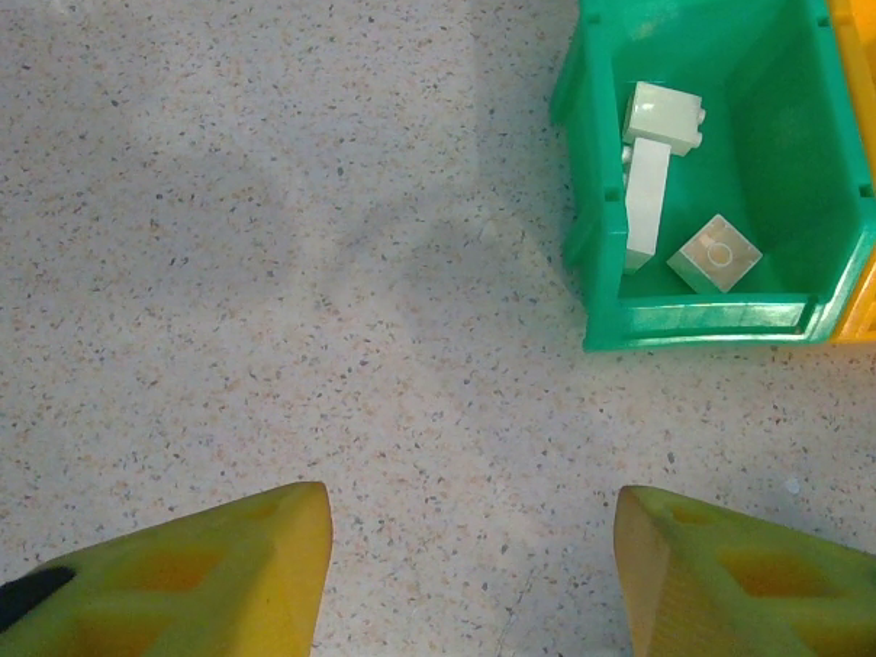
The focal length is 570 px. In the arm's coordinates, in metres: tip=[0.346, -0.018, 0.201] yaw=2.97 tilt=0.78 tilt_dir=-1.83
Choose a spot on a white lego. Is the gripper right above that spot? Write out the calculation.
White lego: at (717, 257)
Spot straight below the gripper: (441, 497)
Error right in the picture ≈ 0.139 m
Error up in the picture ≈ 0.117 m
Picture right, in the arm's axes = (cos(yaw), sin(yaw)) = (cos(2.97), sin(2.97)) = (-0.985, 0.171)
Picture up, in the arm's axes = (-sin(yaw), cos(yaw)) = (-0.171, -0.985)
Move = error right * picture right + error up * picture up = 0.139 * (-0.985, 0.171) + 0.117 * (-0.171, -0.985) = (-0.157, -0.091) m
Goal = tip + move = (0.346, -0.018) + (-0.157, -0.091) = (0.189, -0.109) m
Length of the move = sqrt((-0.157)^2 + (-0.091)^2) = 0.181 m
Lined up (within 0.02 m)? 0.181 >= 0.02, so no
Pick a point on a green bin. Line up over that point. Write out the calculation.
Green bin: at (740, 36)
Spot straight below the gripper: (441, 497)
Error right in the picture ≈ 0.160 m
Error up in the picture ≈ 0.242 m
Picture right, in the arm's axes = (cos(yaw), sin(yaw)) = (cos(2.97), sin(2.97)) = (-0.985, 0.171)
Picture up, in the arm's axes = (-sin(yaw), cos(yaw)) = (-0.171, -0.985)
Move = error right * picture right + error up * picture up = 0.160 * (-0.985, 0.171) + 0.242 * (-0.171, -0.985) = (-0.199, -0.211) m
Goal = tip + move = (0.346, -0.018) + (-0.199, -0.211) = (0.147, -0.229) m
Length of the move = sqrt((-0.199)^2 + (-0.211)^2) = 0.290 m
Lined up already (within 0.02 m)? 0.290 >= 0.02, so no
